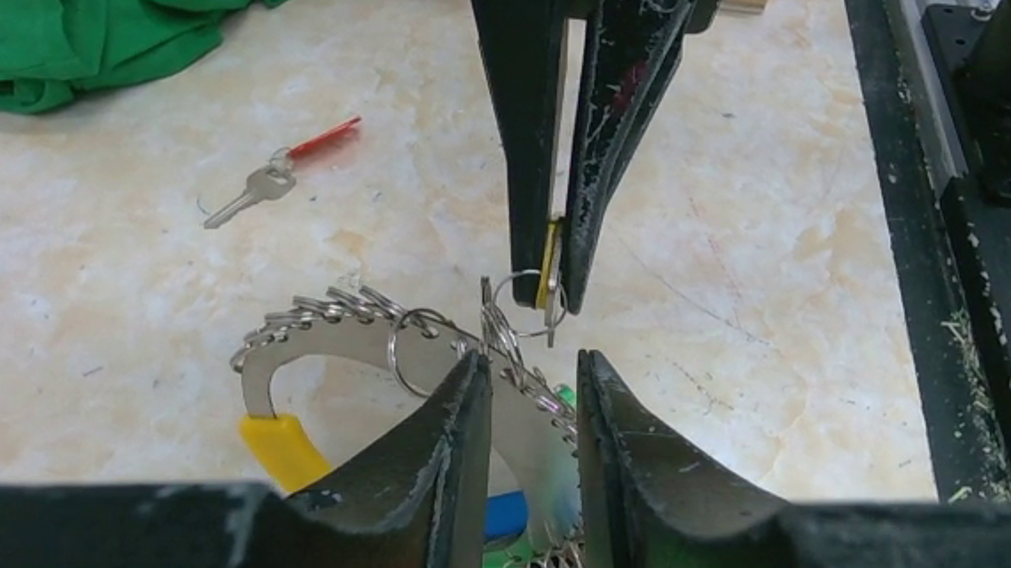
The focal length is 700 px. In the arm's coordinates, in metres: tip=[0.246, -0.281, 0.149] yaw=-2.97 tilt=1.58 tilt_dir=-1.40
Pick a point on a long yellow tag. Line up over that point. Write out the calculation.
Long yellow tag: at (279, 442)
Spot straight below the gripper: (548, 511)
Offset right in the image ≈ -0.077 m
Offset up in the image ≈ 0.011 m
Image right, in the arm's axes = (cos(yaw), sin(yaw)) = (cos(-2.97), sin(-2.97)) = (-0.985, -0.171)
Image up, in the arm's axes = (-sin(yaw), cos(yaw)) = (0.171, -0.985)
Move = offset right × image right + offset up × image up = -0.077 × (-0.985, -0.171) + 0.011 × (0.171, -0.985) = (0.078, 0.002) m
Goal = tip + move = (0.246, -0.281) + (0.078, 0.002) = (0.324, -0.279) m
Distance to move = √(0.078² + 0.002²) = 0.078 m
Already lined up (within 0.02 m)? 0.078 ≥ 0.02, so no
